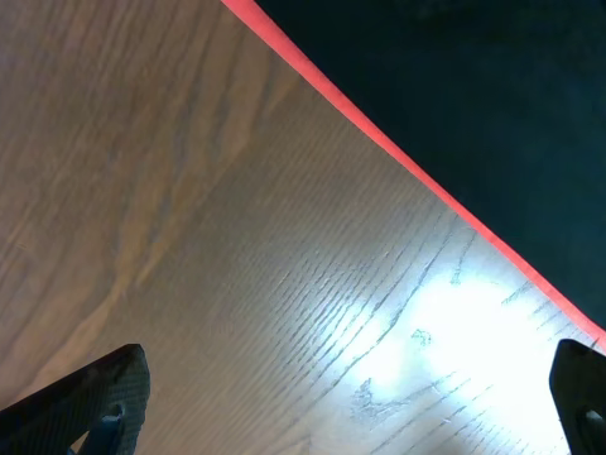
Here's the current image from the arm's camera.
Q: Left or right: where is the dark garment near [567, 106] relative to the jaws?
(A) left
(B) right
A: (B) right
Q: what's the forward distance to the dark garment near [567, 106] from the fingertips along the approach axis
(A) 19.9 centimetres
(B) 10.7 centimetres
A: (A) 19.9 centimetres
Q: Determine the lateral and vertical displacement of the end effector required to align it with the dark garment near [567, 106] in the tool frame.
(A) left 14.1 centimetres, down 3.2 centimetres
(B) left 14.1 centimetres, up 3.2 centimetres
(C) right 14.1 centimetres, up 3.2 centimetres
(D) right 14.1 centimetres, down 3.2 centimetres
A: (C) right 14.1 centimetres, up 3.2 centimetres
